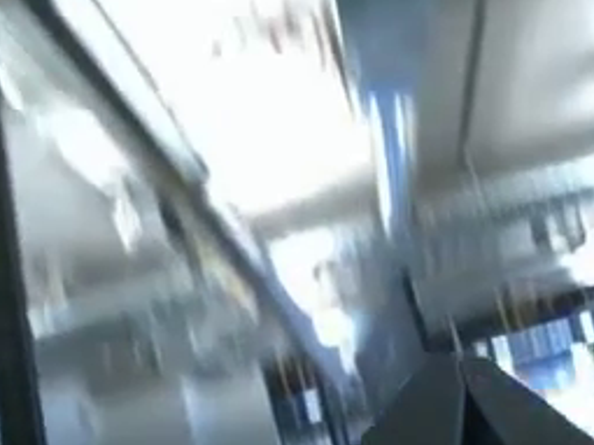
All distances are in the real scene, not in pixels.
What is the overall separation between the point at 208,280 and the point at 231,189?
477 mm

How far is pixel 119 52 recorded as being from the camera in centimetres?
283.8

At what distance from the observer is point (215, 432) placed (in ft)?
12.613

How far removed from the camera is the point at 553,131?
14.072 ft

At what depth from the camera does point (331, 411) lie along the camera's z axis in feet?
12.845

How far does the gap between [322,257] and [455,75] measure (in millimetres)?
1188

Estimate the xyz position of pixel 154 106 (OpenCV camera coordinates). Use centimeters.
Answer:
(-54.0, -44.9, 307.3)

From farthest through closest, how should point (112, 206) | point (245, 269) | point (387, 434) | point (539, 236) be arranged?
point (539, 236), point (245, 269), point (112, 206), point (387, 434)

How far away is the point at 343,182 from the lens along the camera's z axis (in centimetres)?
390.4

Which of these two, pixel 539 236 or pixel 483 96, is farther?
pixel 539 236

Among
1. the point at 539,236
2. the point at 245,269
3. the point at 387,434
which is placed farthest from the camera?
the point at 539,236

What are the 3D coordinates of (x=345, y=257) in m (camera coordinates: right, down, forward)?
(0.277, 0.193, 4.164)

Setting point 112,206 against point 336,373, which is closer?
point 112,206

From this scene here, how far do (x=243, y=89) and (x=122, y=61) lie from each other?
2.047 feet

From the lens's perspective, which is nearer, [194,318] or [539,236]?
[194,318]

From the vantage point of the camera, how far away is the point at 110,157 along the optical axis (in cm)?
312.3

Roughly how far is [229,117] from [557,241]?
2121mm

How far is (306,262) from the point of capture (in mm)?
4132

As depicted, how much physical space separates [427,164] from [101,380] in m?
2.100

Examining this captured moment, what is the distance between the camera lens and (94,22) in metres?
2.621

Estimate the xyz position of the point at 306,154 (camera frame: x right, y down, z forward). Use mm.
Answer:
(55, -317, 3655)

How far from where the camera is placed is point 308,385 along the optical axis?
13.009ft

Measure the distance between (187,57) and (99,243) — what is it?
0.888 m
